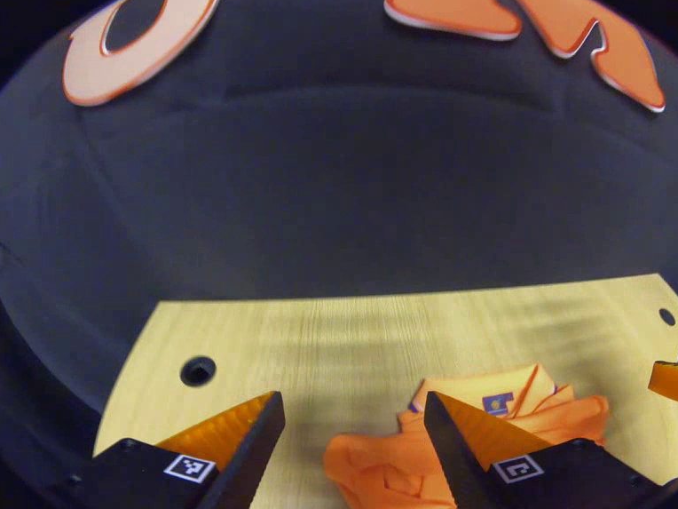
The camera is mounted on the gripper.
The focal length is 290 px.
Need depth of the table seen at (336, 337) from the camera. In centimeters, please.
34.9
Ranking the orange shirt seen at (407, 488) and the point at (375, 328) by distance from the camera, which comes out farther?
point at (375, 328)
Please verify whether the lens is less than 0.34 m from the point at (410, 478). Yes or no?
yes
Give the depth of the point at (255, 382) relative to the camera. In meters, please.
0.298
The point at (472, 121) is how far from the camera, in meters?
0.226
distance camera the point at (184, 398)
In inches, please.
10.9
